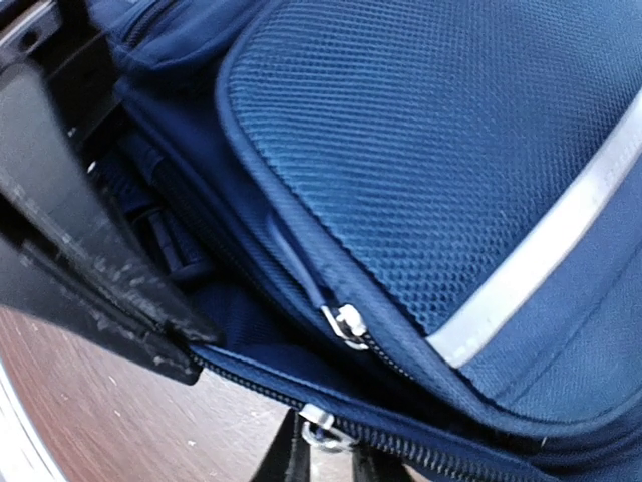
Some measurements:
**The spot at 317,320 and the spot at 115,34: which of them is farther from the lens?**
The spot at 115,34.

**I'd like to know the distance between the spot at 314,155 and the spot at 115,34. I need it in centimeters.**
13.2 cm.

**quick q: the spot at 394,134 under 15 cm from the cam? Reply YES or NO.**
YES.

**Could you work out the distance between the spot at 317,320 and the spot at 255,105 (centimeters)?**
5.4 cm.

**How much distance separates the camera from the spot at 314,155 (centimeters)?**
7.5 cm.

